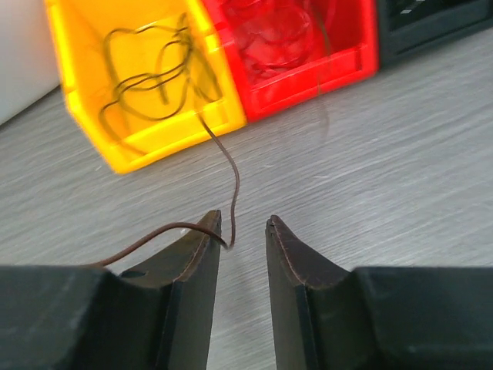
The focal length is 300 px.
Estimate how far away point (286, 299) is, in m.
0.072
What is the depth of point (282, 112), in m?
0.285
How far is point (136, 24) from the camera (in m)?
0.317
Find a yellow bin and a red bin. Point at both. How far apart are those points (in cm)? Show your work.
Yellow bin: at (142, 63), depth ≈ 31.3 cm
Red bin: at (286, 46), depth ≈ 29.9 cm
Offset across the image ≈ 14.9 cm
Depth offset = 31.3 - 29.9 = 1.4 cm
Distance = √(offset across the image² + depth offset²) = √(14.9² + 1.4²) = 15.0 cm
